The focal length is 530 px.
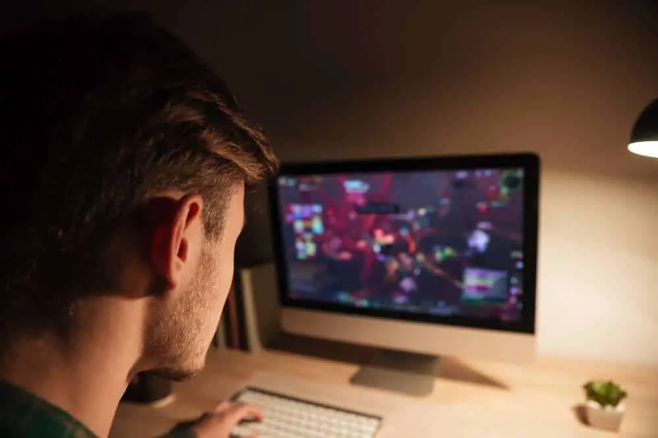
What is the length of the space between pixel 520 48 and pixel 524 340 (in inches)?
26.5

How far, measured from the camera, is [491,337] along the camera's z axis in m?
1.16

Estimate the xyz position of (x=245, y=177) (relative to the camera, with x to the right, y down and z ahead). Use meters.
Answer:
(-0.12, -0.06, 0.73)

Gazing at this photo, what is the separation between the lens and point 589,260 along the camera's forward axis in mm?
1293

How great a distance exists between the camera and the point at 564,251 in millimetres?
1316

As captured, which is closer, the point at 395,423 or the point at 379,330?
the point at 395,423

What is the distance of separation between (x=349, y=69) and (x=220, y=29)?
47 cm

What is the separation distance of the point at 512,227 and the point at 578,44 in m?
0.46

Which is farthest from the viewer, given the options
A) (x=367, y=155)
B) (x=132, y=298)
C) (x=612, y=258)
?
(x=367, y=155)

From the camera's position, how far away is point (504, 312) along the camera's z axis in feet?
3.74

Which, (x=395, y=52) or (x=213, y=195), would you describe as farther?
(x=395, y=52)

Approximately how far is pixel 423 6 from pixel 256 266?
836mm

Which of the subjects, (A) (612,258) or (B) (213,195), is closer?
(B) (213,195)

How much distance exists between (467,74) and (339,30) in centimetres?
38

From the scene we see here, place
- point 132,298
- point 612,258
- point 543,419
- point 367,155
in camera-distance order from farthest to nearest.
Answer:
point 367,155 → point 612,258 → point 543,419 → point 132,298

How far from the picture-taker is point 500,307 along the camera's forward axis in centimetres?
114

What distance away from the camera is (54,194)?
0.54 meters

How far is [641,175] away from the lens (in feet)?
3.94

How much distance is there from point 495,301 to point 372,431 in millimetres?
379

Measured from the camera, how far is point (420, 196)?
1167mm

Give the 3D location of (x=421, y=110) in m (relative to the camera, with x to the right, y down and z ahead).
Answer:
(0.24, -0.28, 1.40)

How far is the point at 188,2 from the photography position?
169 cm

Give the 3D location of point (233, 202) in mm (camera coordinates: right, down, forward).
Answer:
(-132, -22, 730)
